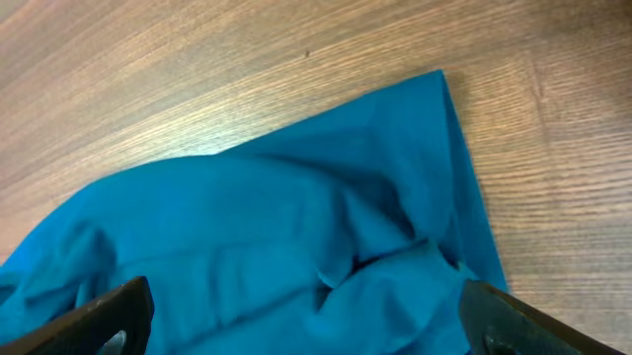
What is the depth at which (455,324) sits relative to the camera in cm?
18.5

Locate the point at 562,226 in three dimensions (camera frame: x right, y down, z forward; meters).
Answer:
(0.136, 0.027, 0.173)

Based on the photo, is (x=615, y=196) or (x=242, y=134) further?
(x=242, y=134)

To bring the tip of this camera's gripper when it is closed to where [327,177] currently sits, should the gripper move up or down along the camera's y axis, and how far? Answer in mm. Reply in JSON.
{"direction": "up", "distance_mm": 34}

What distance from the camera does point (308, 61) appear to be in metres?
0.244

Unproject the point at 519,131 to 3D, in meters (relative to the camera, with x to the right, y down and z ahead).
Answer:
(0.120, -0.026, 0.184)

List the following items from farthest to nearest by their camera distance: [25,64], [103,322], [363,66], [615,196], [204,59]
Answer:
[25,64]
[204,59]
[363,66]
[615,196]
[103,322]

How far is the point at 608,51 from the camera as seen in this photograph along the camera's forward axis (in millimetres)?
169

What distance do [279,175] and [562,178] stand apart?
6.75 inches

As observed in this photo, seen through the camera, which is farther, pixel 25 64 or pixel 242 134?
pixel 25 64

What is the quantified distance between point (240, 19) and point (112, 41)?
17.3 centimetres

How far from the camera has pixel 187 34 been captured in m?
0.299

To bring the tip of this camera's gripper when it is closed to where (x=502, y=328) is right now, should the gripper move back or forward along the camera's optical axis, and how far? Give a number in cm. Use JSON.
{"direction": "back", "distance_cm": 1.9}

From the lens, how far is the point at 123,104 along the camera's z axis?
33.2 centimetres

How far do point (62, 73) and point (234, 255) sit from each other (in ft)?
1.076

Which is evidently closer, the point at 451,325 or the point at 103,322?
the point at 103,322

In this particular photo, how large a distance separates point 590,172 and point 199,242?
266mm

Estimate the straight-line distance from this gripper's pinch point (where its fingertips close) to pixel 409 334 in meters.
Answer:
0.128

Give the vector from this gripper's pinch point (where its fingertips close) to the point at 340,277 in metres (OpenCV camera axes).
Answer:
(0.018, 0.032, 0.117)

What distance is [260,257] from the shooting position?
0.814 ft

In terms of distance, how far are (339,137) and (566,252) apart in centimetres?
14.7

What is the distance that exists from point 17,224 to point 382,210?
1.535ft

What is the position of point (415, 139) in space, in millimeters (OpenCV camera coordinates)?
(64, -23, 202)

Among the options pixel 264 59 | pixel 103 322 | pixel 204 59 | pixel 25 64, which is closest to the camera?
pixel 103 322

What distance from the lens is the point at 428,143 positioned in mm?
198

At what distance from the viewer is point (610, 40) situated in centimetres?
16.9

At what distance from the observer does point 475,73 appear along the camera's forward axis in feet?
0.641
